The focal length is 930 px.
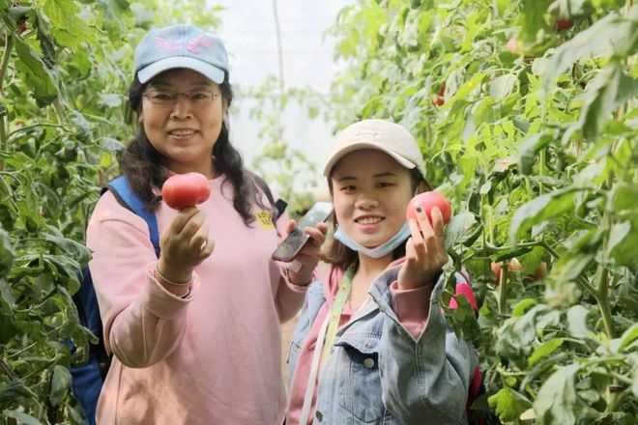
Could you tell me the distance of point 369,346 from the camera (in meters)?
1.51

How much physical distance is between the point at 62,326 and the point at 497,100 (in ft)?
2.73

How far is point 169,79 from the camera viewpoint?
6.27ft

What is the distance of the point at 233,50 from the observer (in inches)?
262

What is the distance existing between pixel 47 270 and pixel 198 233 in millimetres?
259

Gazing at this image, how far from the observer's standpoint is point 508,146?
142cm

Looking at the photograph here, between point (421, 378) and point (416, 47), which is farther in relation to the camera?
point (416, 47)

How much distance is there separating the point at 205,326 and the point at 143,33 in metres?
1.45

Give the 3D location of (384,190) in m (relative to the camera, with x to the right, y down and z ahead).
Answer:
(0.11, -0.04, 1.61)

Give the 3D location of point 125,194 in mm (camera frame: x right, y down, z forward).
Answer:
(-385, -36, 1838)

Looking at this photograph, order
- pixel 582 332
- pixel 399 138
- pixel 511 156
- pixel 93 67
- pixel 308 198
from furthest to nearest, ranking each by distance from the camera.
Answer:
pixel 308 198 > pixel 93 67 > pixel 399 138 > pixel 511 156 > pixel 582 332

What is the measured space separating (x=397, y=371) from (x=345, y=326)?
8.9 inches

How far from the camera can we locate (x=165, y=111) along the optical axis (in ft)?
6.19

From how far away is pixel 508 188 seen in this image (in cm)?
148

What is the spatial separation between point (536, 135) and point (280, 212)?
1.24m

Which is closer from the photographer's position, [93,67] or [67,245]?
[67,245]

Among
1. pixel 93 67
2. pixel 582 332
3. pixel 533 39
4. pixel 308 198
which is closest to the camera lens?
pixel 533 39

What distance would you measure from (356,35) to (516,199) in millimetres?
2343

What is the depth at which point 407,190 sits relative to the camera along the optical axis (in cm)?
163

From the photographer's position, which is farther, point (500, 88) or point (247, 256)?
point (247, 256)

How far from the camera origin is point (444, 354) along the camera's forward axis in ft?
4.51

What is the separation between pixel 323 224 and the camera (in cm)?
177

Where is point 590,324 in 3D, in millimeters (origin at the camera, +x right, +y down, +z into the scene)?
(390, 160, 1330)
